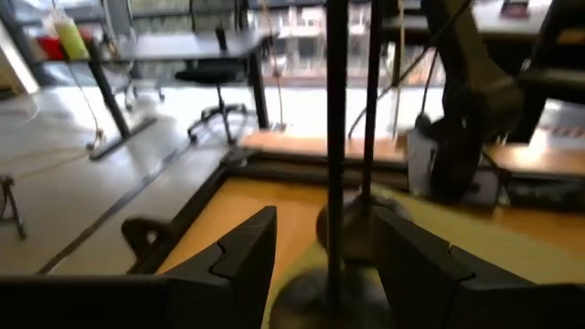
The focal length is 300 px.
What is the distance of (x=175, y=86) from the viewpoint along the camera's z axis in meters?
3.412

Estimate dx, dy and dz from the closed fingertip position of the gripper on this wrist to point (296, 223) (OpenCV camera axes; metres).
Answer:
(-0.008, 0.060, 0.307)

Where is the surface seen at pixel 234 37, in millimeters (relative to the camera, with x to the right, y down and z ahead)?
(-413, -881, 2003)

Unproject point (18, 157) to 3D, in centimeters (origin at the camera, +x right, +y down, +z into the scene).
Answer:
(-232.1, -8.2, 245.8)

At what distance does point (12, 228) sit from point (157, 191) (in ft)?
2.666

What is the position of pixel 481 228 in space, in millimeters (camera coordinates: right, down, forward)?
(130, 43, 205)

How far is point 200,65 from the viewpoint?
7.495 feet

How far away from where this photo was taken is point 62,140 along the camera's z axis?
2671 mm

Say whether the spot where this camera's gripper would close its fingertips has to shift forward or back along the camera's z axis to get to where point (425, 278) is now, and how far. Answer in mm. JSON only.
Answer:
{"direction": "back", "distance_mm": 41}

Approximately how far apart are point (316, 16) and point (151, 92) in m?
2.079

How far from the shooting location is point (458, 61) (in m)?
0.357

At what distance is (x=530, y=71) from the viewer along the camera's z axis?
651 millimetres

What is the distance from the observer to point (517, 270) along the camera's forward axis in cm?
17.6

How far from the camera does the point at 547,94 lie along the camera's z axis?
62.9 cm

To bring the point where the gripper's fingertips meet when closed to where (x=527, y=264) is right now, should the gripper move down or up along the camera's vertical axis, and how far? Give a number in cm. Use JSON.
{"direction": "down", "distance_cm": 4.1}

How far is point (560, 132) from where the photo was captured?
6.396ft

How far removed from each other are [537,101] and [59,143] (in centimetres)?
330.1

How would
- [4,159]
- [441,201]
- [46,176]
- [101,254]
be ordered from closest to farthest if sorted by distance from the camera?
[441,201]
[101,254]
[46,176]
[4,159]

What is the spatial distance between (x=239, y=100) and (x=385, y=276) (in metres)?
2.958

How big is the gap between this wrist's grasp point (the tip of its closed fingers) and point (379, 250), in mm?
24

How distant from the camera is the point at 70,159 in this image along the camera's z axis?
2.369 metres

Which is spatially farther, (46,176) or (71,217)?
(46,176)

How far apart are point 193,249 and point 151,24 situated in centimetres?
353.1

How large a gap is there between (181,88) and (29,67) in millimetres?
2060

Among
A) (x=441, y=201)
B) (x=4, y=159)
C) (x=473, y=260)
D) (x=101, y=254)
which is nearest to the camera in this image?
(x=473, y=260)

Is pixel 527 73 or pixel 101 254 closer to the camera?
pixel 527 73

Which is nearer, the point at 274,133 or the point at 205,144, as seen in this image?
the point at 274,133
